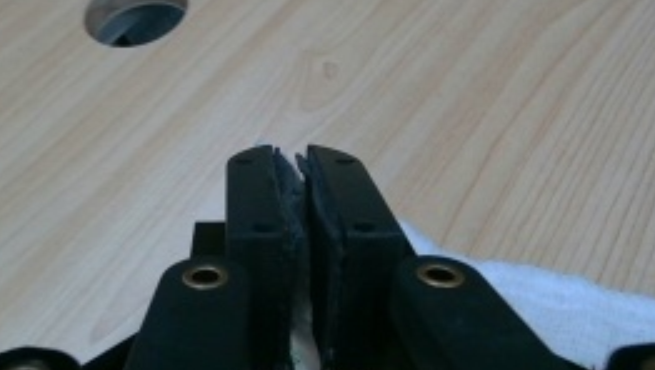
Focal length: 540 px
Is the spot at pixel <156, 318> nearer to the camera than the spot at pixel <53, 3>, or the other way round? Tell me briefly.

The spot at pixel <156, 318>, by the look of it.

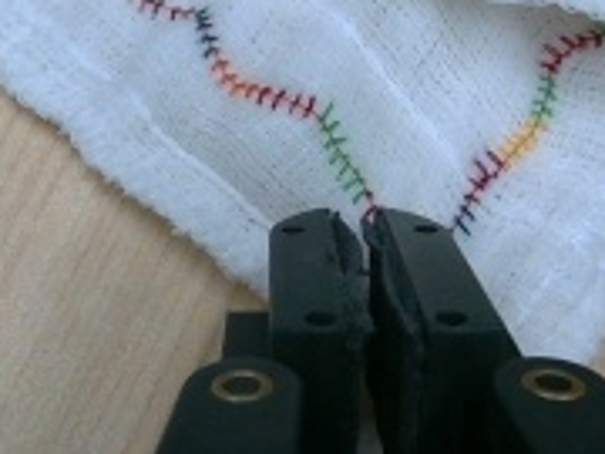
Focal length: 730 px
Is the spot at pixel <331, 45> nearer to the camera than the spot at pixel <95, 422>, or the other way round? Tell me briefly.

The spot at pixel <95, 422>, by the look of it.

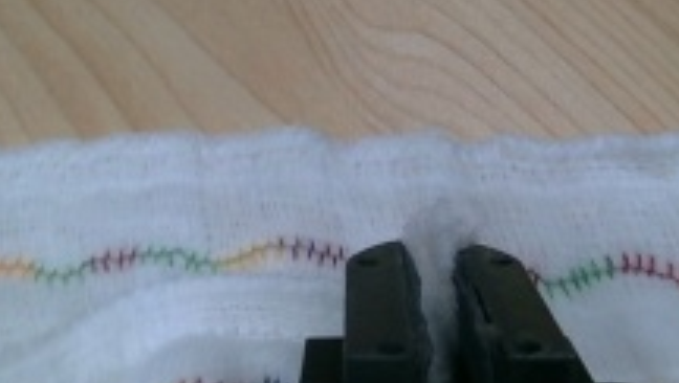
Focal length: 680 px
Is the spot at pixel <23, 149> nearer to the camera than the spot at pixel <33, 243>, or the other way round? Tell me briefly.

The spot at pixel <33, 243>, by the look of it.

